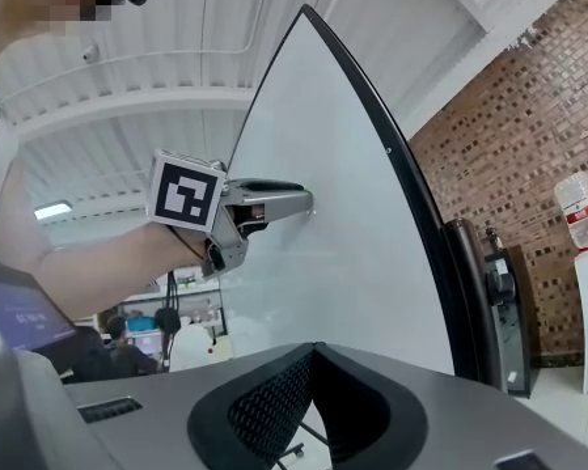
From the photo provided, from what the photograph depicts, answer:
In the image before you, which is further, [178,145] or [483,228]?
[178,145]

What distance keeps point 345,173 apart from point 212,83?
2.37 meters

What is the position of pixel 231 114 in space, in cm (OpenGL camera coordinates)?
(-79.9, 148.1, -222.3)

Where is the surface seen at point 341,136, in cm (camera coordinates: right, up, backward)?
(7.2, 15.6, -28.9)

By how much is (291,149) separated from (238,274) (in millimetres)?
638

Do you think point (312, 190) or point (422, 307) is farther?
point (312, 190)

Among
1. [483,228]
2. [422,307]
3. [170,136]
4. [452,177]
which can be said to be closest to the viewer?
[422,307]

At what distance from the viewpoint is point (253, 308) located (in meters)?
0.72

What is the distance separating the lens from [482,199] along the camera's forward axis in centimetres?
148.7

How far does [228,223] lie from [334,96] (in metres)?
0.28

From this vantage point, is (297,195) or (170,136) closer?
(297,195)

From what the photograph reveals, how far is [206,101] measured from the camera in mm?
1811

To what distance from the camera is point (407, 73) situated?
1902mm

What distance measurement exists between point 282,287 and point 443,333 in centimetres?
38.3

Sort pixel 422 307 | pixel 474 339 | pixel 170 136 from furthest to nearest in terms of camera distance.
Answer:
1. pixel 170 136
2. pixel 422 307
3. pixel 474 339

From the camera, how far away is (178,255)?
0.22 m

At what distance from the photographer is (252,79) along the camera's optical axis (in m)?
1.86

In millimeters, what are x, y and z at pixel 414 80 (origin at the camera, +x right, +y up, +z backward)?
(1561, 2125, -1993)

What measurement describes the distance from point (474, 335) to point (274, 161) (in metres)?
0.53

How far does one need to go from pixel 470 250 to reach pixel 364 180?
15.9 centimetres

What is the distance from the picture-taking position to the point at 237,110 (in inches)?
86.25

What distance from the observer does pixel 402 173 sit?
19.6cm

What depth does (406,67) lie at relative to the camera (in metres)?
1.81
